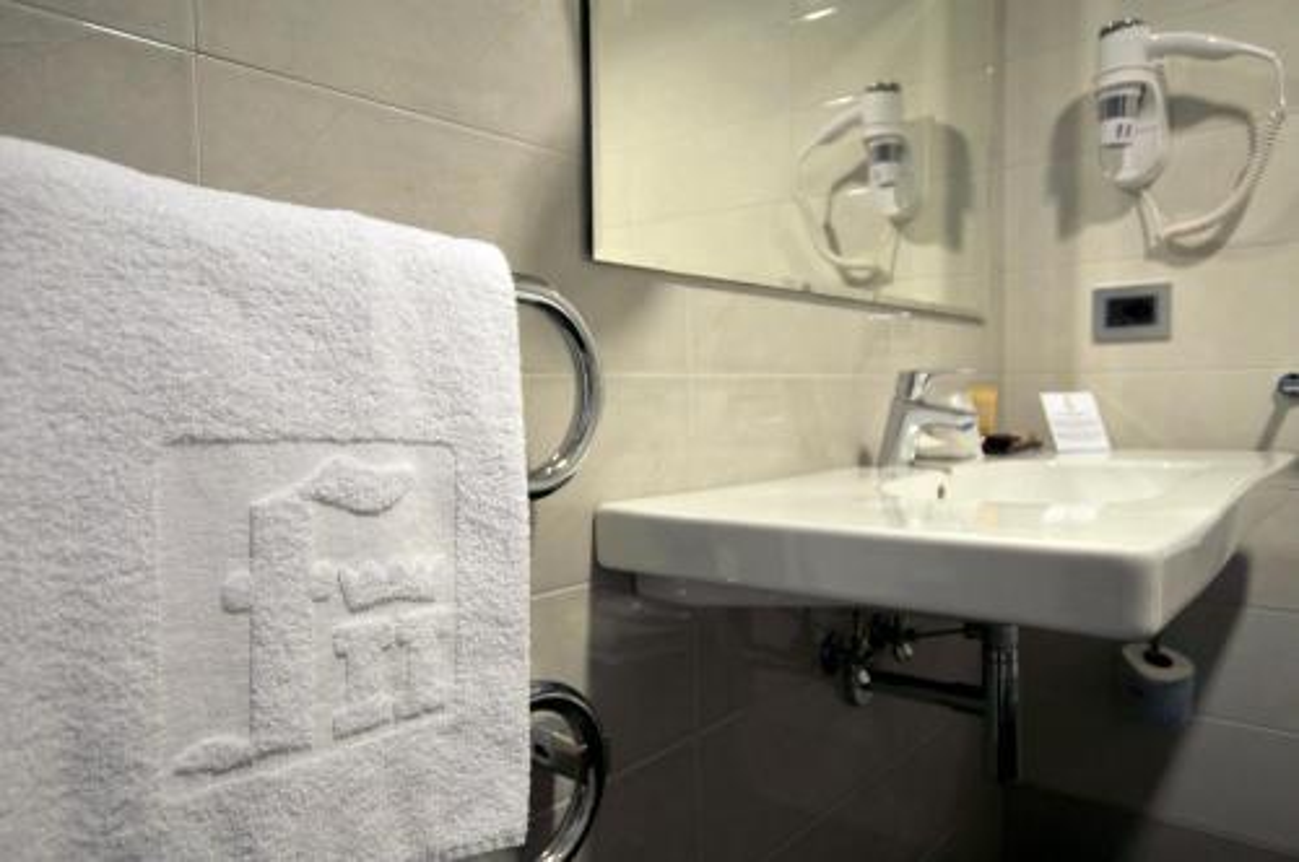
Prompt: how far apart the coiled white cable seen at (1243, 185) and the toilet paper roll seen at (1157, 684)
Give it in feet.
Response: 1.9 ft

Prompt: I'd like to know the distance between the surface at (791, 416) and the wall-mounted hair dryer seen at (1152, 118). Give it in feet.
Response: 2.1 ft

Prompt: depth check: the coiled white cable seen at (1243, 185) vs the surface at (37, 476), which is farther
Response: The coiled white cable seen at (1243, 185)

Prompt: Between the surface at (791, 416) and the wall-mounted hair dryer seen at (1152, 118), which is nearer the lens?
Response: The surface at (791, 416)

Prompt: Depth-wise, the surface at (749, 468) or the toilet paper roll seen at (1157, 684): which comes first?
Response: The surface at (749, 468)

